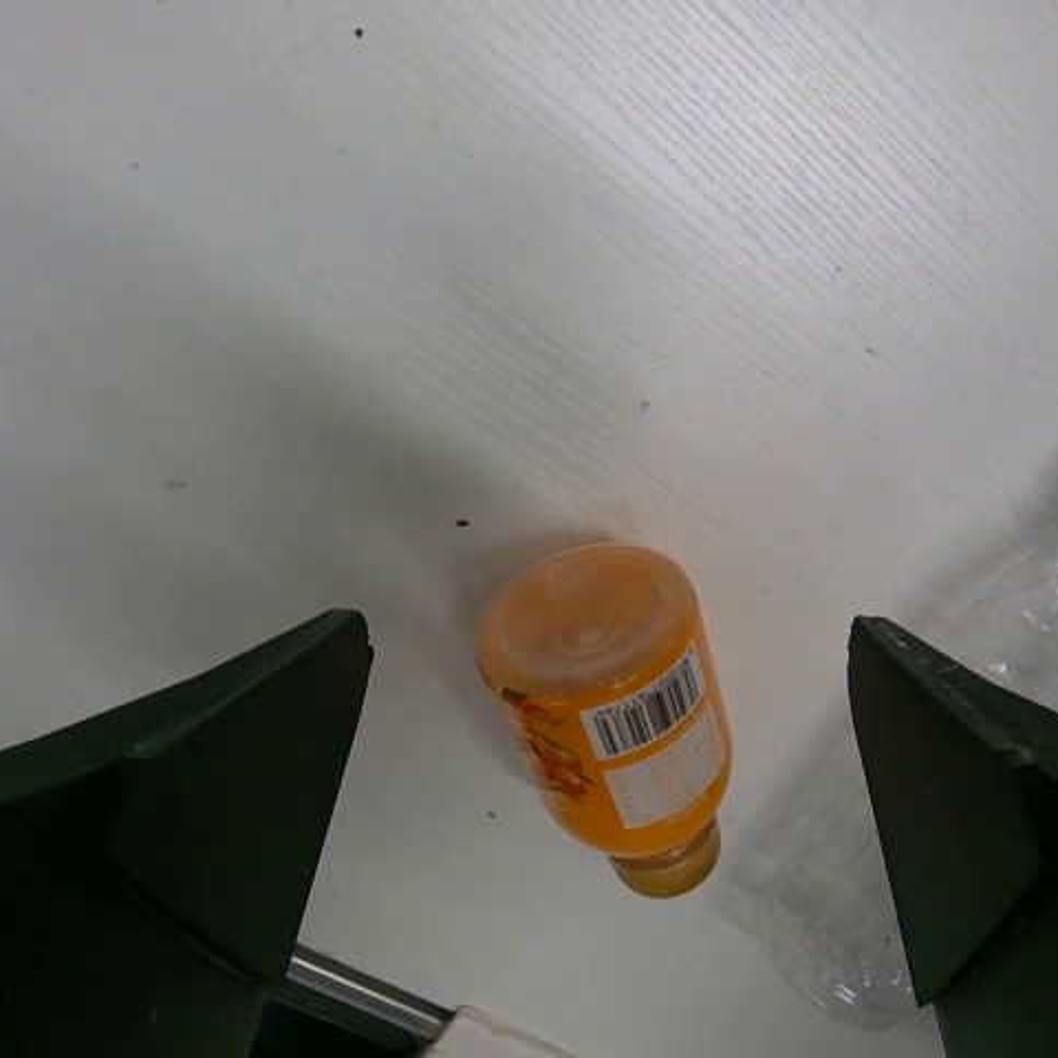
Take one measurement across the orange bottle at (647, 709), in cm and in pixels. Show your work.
Real span ≈ 5.6 cm
Endpoints: (533, 766), (715, 676)
Span in the image = sqrt((715 - 533)^2 + (766 - 676)^2) = 203 px
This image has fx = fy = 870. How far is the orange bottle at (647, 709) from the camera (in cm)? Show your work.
Distance = focal length * real span / span in the image = 870 * 5.6 / 203 = 24.0 cm
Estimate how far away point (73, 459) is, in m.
0.25
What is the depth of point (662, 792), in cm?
23.8
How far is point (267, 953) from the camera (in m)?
0.11
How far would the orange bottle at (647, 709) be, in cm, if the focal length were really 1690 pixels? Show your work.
Distance = focal length * real span / span in the image = 1690 * 5.6 / 203 = 46.6 cm
